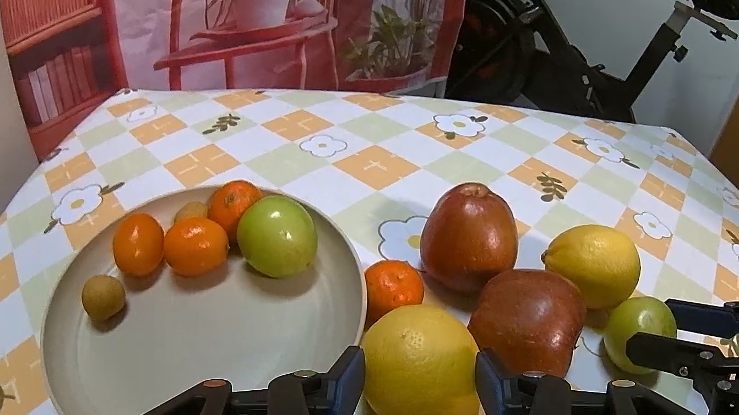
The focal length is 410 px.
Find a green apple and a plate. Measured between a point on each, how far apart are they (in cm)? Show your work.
Green apple: pixel (277, 231), depth ≈ 21.9 cm
Plate: pixel (238, 325), depth ≈ 21.3 cm
Gap across the image ≈ 5.7 cm
Depth gap = 21.9 - 21.3 = 0.6 cm
Total distance = √(gap across the image² + depth gap²) = √(5.7² + 0.6²) = 5.7 cm
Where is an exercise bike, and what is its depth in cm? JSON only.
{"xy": [498, 64], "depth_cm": 128.7}
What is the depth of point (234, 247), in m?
0.252
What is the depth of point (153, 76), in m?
0.611
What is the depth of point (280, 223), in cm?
22.1
